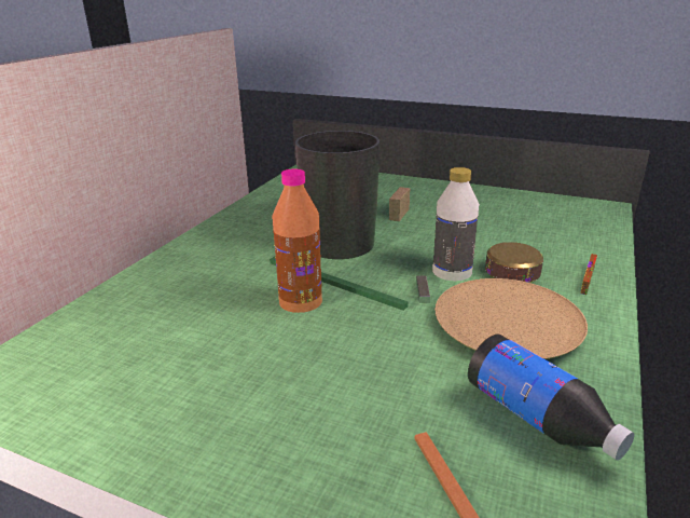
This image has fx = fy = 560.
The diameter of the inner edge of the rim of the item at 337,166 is 0.128 m.
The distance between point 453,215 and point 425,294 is 0.122 m.
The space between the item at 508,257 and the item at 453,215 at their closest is 0.021 m.
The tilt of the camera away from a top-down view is 63 deg.
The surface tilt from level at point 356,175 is 89 deg.
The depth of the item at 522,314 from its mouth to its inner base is 0.011 m.
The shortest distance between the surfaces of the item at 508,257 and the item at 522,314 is 0.009 m.
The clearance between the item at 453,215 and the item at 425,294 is 0.026 m.
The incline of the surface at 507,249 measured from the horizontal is 0 deg.
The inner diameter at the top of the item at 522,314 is 0.193 m.
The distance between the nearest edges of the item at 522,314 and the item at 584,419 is 0.012 m.
